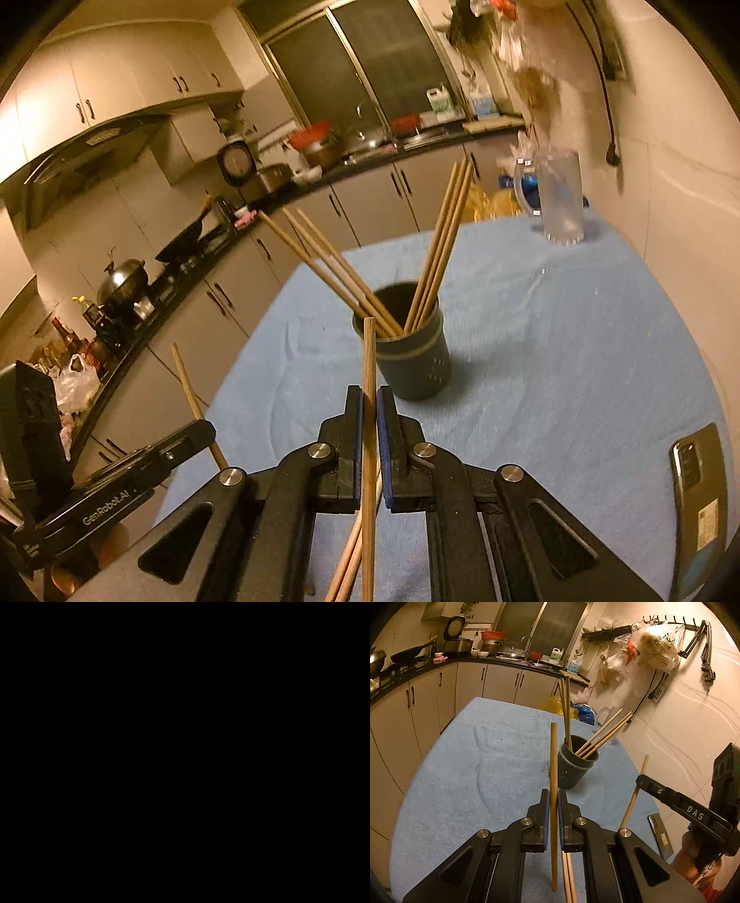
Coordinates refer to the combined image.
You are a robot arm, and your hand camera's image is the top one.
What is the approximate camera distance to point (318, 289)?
558mm

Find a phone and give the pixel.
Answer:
[699, 473]

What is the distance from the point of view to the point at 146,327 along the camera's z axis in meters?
0.774

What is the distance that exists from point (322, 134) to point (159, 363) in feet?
5.116

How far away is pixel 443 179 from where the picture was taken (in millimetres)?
1250

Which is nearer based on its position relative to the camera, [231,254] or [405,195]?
[231,254]

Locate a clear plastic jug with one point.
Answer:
(558, 199)

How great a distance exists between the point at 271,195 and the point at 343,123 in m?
0.774

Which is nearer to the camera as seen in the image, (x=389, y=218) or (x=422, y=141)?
(x=422, y=141)

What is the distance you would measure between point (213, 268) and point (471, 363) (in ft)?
3.718

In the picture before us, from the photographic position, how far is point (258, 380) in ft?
1.356

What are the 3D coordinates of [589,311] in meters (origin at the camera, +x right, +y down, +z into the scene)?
(0.273, -0.010, 0.264)

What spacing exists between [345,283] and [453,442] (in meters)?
0.177

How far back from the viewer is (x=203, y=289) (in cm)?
102.6

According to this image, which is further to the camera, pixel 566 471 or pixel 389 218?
pixel 389 218

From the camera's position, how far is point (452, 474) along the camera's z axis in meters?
0.069

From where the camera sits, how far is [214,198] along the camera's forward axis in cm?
162.9

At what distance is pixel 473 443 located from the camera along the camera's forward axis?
22.6 centimetres

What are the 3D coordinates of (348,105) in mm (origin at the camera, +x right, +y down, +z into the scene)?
(-110, -1472, 1544)
